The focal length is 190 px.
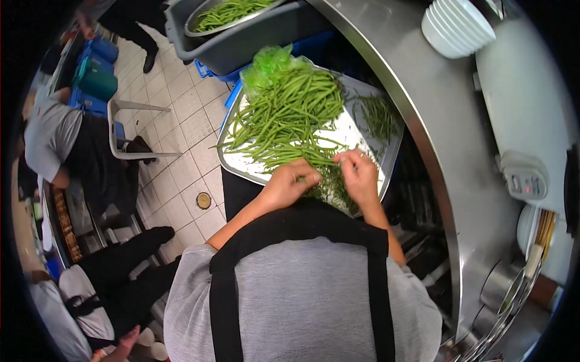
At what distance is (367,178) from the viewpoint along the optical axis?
12.12 inches

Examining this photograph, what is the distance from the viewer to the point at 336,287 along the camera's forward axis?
18.7 cm

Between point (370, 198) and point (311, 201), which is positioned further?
point (311, 201)

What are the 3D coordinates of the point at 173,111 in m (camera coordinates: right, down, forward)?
(-0.852, -0.552, 0.994)

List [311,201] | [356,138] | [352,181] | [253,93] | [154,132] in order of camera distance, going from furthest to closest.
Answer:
[154,132]
[356,138]
[253,93]
[311,201]
[352,181]

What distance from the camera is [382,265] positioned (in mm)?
220

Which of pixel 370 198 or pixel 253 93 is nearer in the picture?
pixel 370 198

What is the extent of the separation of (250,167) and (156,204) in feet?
3.466

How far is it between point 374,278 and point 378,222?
15.4 centimetres

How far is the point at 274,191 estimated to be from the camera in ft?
1.055

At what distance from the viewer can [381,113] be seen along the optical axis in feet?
1.416

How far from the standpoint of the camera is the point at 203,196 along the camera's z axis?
1.054 meters

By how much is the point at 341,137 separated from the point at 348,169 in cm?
17.5

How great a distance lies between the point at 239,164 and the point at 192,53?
1.005 ft

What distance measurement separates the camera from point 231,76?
1.471ft

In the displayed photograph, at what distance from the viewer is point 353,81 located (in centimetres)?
44.4

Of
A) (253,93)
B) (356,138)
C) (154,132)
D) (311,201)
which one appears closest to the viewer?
(311,201)

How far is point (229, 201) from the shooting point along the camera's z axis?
21.91 inches

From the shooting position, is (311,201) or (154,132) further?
(154,132)

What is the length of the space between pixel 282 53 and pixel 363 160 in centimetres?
36.7

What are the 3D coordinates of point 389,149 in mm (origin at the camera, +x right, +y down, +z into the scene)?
(252, -112, 445)

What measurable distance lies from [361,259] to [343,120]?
1.195 ft

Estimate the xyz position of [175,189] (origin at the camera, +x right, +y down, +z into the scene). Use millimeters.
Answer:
(-793, -11, 1033)
